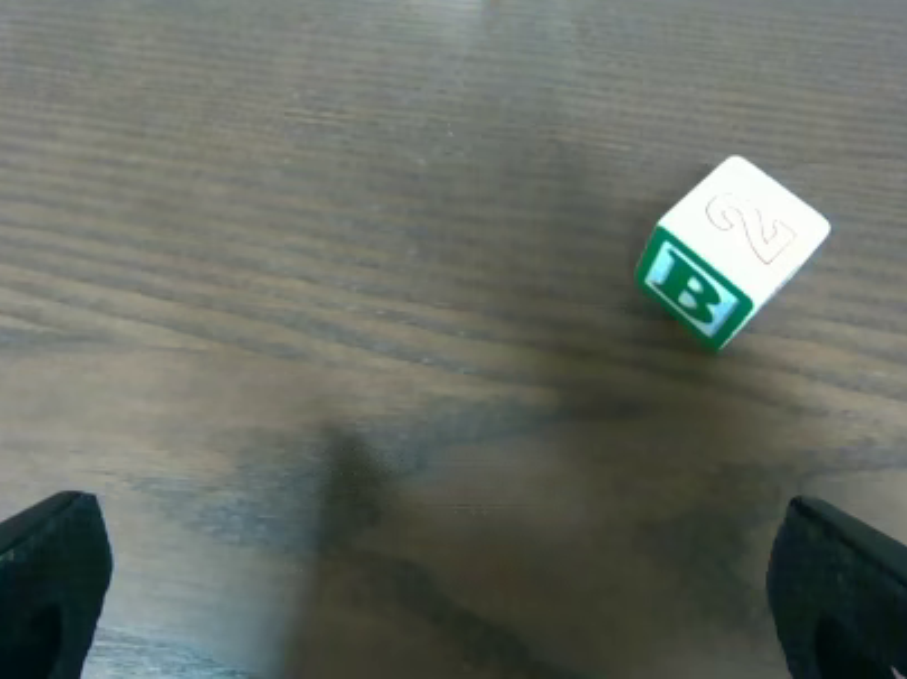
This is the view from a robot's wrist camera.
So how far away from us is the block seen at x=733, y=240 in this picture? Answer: 171 mm
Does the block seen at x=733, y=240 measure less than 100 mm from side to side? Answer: yes
